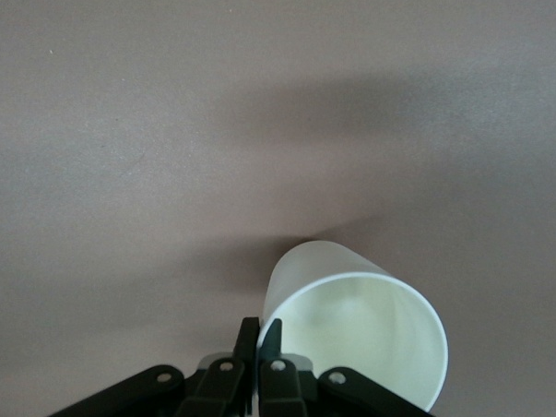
Between the surface at (368, 306) and the surface at (433, 394), the greater distance from the camera belongs to the surface at (368, 306).
The straight-line distance between the surface at (366, 363) and the surface at (534, 176) is 6.0 in.
Between the surface at (317, 176) and the surface at (366, 363), the greater distance from the camera belongs to the surface at (317, 176).
distance from the surface at (433, 394) to the surface at (501, 101) is roughly 6.6 in
From where the picture was taken, the surface at (534, 176) is about 8.5 in away.
From the viewpoint of this photo, the surface at (144, 65) is 7.8 in away.
The surface at (501, 101) has a depth from the camera of 8.1 in.
